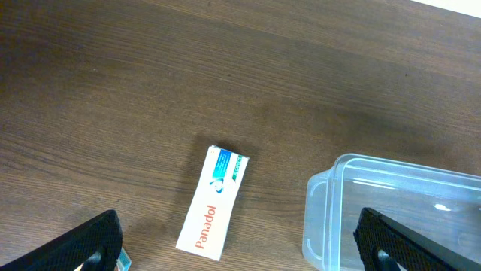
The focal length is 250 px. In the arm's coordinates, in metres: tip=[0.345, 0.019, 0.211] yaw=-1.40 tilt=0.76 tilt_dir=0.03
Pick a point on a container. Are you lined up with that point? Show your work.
Container: pixel (428, 196)
Going straight down, the gripper lands at: (218, 213)
Error right in the picture ≈ 0.306 m
Error up in the picture ≈ 0.024 m
Picture right, in the arm's axes = (cos(yaw), sin(yaw)) = (cos(-1.40), sin(-1.40)) = (0.170, -0.985)
Picture up, in the arm's axes = (-sin(yaw), cos(yaw)) = (0.985, 0.170)
Move = error right * picture right + error up * picture up = 0.306 * (0.170, -0.985) + 0.024 * (0.985, 0.170) = (0.076, -0.297) m
Target = tip + move = (0.345, 0.019) + (0.076, -0.297) = (0.421, -0.278) m
Length of the move = sqrt(0.076^2 + (-0.297)^2) = 0.307 m
Lined up (within 0.02 m)? 0.307 >= 0.02, so no
